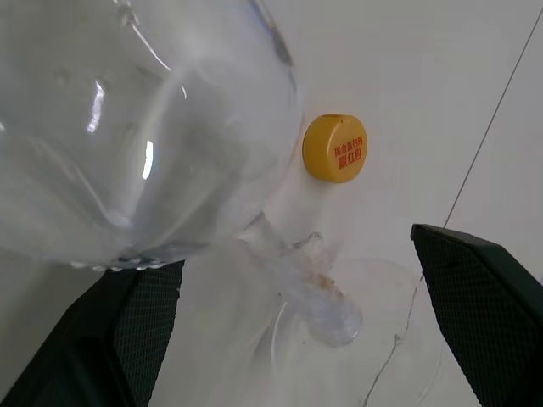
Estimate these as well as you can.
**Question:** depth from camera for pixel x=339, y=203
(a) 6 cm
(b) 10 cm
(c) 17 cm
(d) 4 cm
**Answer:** (c)

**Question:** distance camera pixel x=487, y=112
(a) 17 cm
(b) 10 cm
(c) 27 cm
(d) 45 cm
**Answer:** (c)

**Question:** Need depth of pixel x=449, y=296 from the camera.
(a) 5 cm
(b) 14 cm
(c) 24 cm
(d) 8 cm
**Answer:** (d)

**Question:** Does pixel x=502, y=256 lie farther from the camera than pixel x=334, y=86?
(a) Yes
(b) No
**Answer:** (b)

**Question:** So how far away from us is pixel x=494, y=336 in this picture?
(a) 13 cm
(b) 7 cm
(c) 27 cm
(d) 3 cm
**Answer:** (b)

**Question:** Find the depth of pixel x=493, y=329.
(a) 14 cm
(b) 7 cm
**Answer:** (b)

